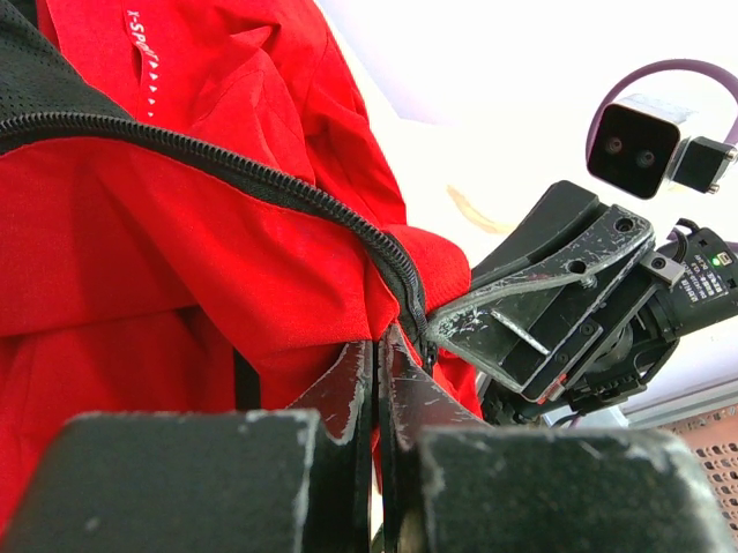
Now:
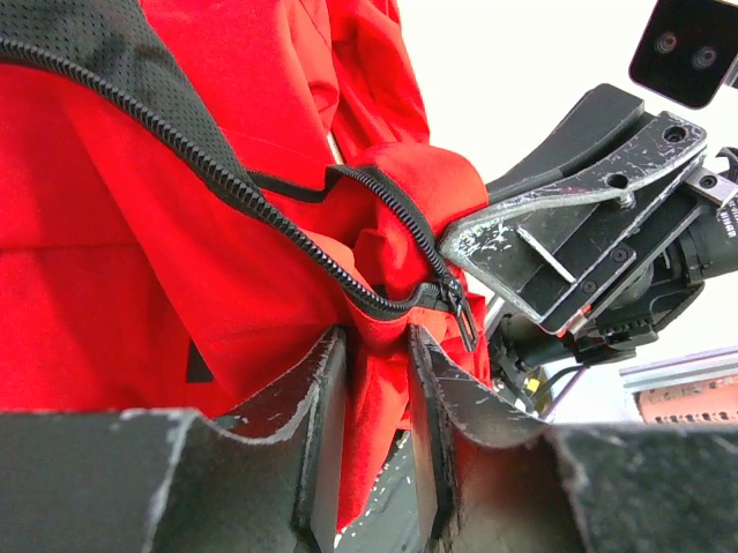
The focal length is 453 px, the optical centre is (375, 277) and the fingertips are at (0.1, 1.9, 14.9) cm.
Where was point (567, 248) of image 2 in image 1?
[541, 324]
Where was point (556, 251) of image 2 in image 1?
[530, 327]
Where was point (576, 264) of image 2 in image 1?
[550, 338]
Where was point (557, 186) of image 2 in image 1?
[523, 274]
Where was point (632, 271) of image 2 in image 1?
[601, 342]
